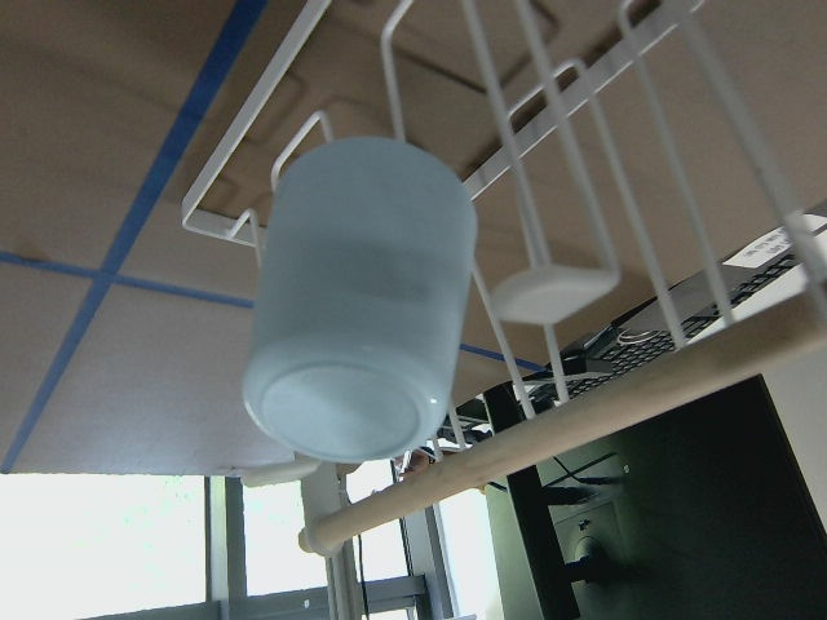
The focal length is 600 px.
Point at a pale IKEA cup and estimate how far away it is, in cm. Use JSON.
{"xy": [366, 278], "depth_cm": 15.6}
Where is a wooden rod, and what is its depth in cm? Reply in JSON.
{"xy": [788, 330], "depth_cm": 13.4}
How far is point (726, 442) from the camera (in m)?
0.548
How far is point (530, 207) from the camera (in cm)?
15.8
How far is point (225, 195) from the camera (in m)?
0.313
